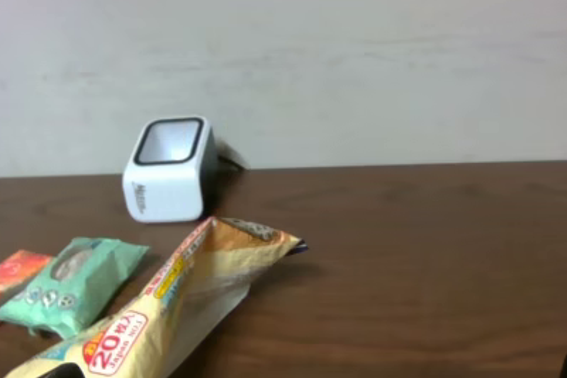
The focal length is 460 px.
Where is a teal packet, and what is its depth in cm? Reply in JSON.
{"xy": [61, 299], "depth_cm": 35.9}
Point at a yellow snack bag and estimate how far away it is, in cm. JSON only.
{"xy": [135, 347], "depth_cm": 24.8}
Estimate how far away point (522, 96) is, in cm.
55.1
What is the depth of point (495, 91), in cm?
55.0
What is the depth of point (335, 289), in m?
0.392
